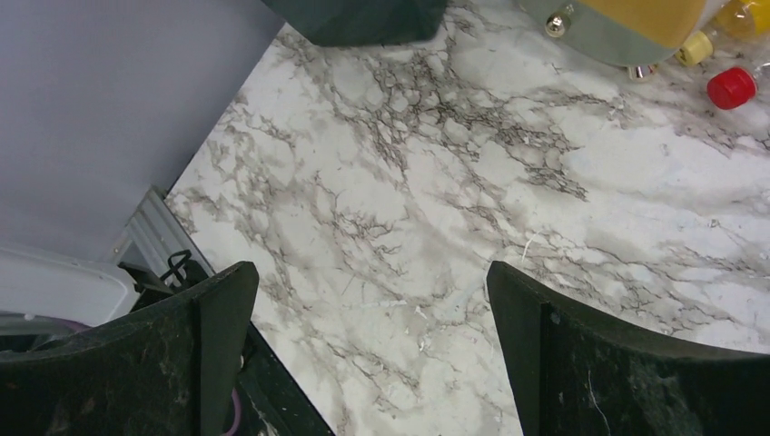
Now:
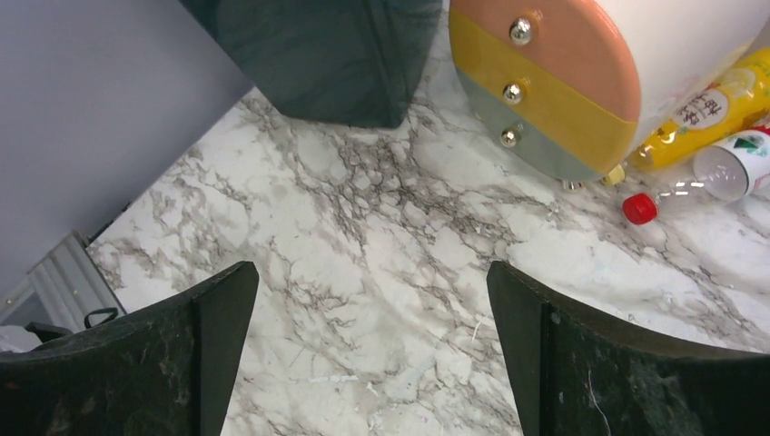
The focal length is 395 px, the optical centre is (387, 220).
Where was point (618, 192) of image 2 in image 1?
[705, 72]
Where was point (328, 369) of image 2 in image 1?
[377, 295]
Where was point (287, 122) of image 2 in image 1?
[321, 52]
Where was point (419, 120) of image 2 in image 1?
[457, 25]
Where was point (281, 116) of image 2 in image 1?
[315, 47]
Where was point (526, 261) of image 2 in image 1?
[583, 169]
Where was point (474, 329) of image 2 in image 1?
[524, 247]
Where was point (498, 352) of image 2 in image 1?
[551, 271]
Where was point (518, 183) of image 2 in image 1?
[574, 80]
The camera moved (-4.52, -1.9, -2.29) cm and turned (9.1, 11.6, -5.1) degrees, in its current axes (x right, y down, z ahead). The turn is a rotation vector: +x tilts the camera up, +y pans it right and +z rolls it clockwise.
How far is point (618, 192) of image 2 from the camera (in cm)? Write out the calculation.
Match in image 1: (705, 72)
Lens distortion: small
With the camera's turn undone = (705, 72) rotated by (-9.1, -11.6, 5.1) degrees = (589, 174)
Disparity in x = 589 - 618 = -29 px
Pixels from centre = 589 - 387 = 202 px
Depth = (focal length * move right - pixels from centre * move ahead) / disparity = (395 * (-4.52) - 202 * (-2.29)) / (-29) = (-1785.4 - (-462.58)) / (-29) = -1322.82 / (-29) = 45.6 cm
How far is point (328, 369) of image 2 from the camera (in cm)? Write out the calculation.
Match in image 1: (377, 295)
Lens distortion: small
With the camera's turn undone = (377, 295) rotated by (-9.1, -11.6, 5.1) degrees = (283, 361)
Disparity in x = 283 - 328 = -45 px
Pixels from centre = 283 - 387 = -104 px
Depth = (focal length * move right - pixels from centre * move ahead) / disparity = (395 * (-4.52) - (-104) * (-2.29)) / (-45) = (-1785.4 - 238.16) / (-45) = -2023.56 / (-45) = 45.0 cm
